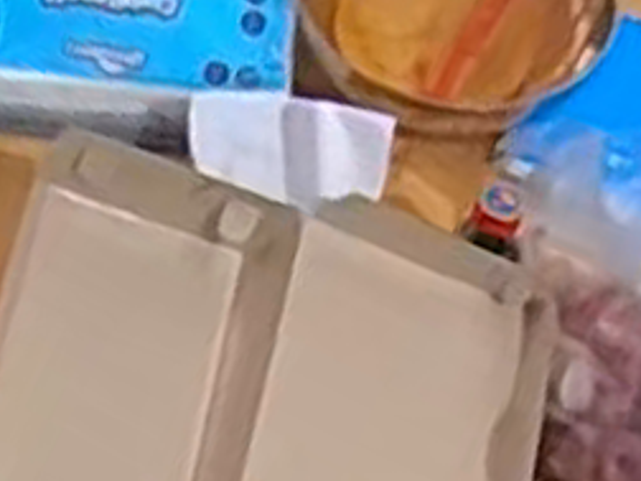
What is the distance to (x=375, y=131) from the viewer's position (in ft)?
2.73

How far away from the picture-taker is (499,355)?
84.9 cm

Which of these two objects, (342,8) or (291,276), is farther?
(342,8)

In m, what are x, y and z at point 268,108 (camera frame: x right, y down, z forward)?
(-0.026, -0.065, 0.863)

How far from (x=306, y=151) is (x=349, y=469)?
15.4 centimetres

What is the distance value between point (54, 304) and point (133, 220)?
0.188 ft

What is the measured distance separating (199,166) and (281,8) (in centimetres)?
9.8

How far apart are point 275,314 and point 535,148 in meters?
0.15

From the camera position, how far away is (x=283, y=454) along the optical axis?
794 mm

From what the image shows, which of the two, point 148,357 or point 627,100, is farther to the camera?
point 627,100

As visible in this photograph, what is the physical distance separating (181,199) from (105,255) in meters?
0.05

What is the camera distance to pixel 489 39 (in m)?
0.91

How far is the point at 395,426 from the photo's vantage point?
82.0 cm

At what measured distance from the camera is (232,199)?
2.748ft

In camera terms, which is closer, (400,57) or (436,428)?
(436,428)

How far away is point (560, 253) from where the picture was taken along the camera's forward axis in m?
0.85

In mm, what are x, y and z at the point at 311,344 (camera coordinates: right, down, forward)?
(-4, 48, 817)

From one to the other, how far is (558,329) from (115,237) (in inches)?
8.47

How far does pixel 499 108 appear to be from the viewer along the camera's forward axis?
0.94m

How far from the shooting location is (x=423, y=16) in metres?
0.93

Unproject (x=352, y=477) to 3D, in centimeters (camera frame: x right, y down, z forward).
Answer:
(1.4, 10.7, 80.3)
